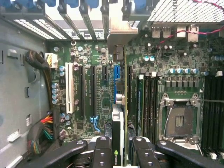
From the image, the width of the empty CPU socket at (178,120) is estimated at 0.049 m.
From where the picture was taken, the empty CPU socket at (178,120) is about 0.252 m away.
